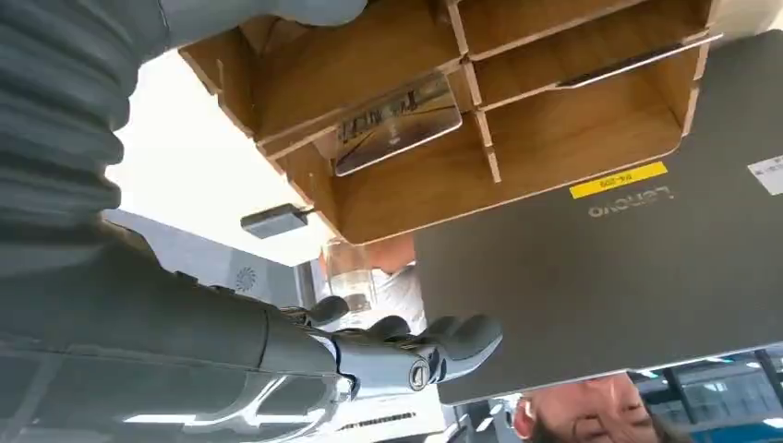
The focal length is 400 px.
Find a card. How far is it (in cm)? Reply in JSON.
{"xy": [397, 125], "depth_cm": 16.9}
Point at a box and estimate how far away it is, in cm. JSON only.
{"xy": [554, 157], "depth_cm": 22.4}
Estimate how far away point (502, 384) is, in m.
0.28
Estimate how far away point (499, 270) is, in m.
0.32
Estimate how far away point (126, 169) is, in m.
0.36
